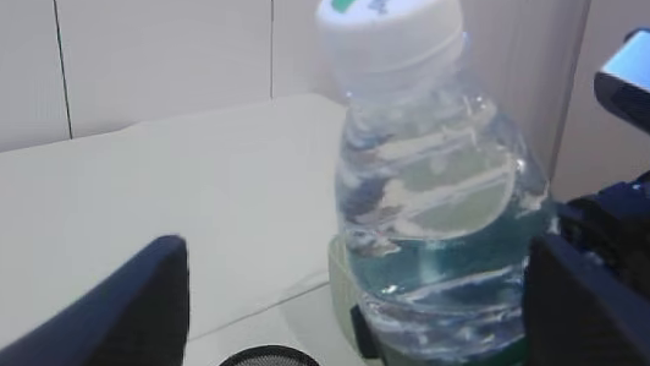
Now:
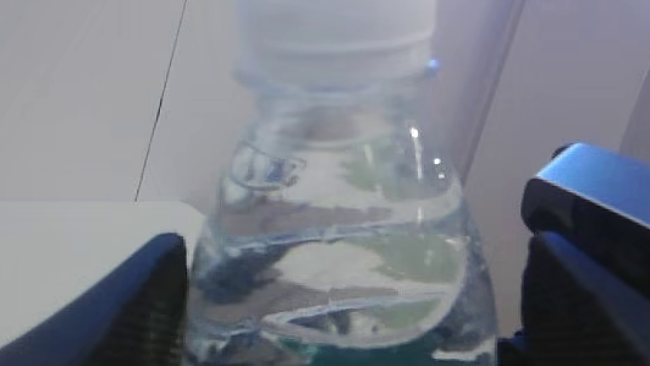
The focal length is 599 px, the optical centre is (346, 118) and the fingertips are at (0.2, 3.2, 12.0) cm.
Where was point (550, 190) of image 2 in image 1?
[613, 82]
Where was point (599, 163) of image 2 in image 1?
out of view
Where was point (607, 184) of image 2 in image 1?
out of view
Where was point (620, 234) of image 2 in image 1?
out of view
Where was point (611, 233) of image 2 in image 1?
out of view
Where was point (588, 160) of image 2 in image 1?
[649, 52]
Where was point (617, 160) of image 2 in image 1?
out of view
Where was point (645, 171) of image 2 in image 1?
out of view
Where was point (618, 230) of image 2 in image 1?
out of view
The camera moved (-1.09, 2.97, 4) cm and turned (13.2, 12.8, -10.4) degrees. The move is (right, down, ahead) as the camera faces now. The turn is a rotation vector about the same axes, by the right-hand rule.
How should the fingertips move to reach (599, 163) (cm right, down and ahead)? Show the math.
In image 1: out of view, so can't triangulate
Depth ≈ 14.0 cm
Right of the camera = (x - centre x) * depth / focal length = (599 - 346) * 14.0 / 599 = 5.9 cm
Down from the camera = (y - centre y) * depth / focal length = (163 - 118) * 14.0 / 599 = 1.1 cm
From the fingertips = (right, down, depth) - fingertips = (5.9, 1.1, 14.0) - (0.2, 3.2, 12.0) = (5.7, -2.1, 2.0) cm
Would closing now pinch that exact spot? no
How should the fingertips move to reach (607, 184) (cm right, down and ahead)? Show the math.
In image 1: out of view, so can't triangulate
Depth ≈ 13.0 cm
Right of the camera = (x - centre x) * depth / focal length = (607 - 346) * 13.0 / 599 = 5.7 cm
Down from the camera = (y - centre y) * depth / focal length = (184 - 118) * 13.0 / 599 = 1.4 cm
From the fingertips = (right, down, depth) - fingertips = (5.7, 1.4, 13.0) - (0.2, 3.2, 12.0) = (5.5, -1.8, 1.0) cm
Would closing now pinch that exact spot? no
